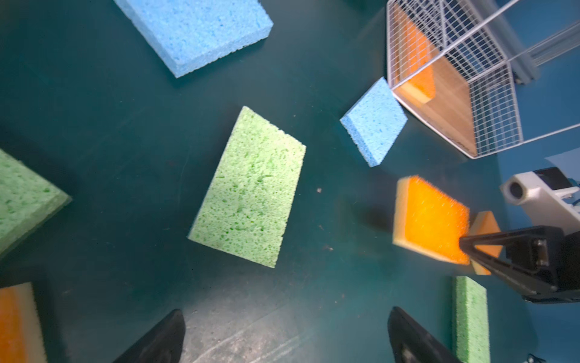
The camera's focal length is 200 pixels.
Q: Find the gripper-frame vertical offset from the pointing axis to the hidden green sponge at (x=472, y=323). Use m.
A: The gripper should go 0.204 m down.
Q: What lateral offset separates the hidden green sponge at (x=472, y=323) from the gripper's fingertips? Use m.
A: Roughly 0.281 m right.
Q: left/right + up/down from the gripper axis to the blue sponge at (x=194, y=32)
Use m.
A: The in-plane displacement from the gripper axis to the blue sponge at (x=194, y=32) amounts to 0.073 m left and 0.126 m up.
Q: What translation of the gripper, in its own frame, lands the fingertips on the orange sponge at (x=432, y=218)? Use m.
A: Go 0.160 m right, 0.030 m down and 0.124 m forward.
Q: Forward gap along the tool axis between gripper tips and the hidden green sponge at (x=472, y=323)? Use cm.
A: 12.8 cm along the approach axis.
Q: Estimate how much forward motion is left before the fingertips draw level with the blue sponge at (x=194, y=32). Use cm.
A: Close to 14.5 cm.
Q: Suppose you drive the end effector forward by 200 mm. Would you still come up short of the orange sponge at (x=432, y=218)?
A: no
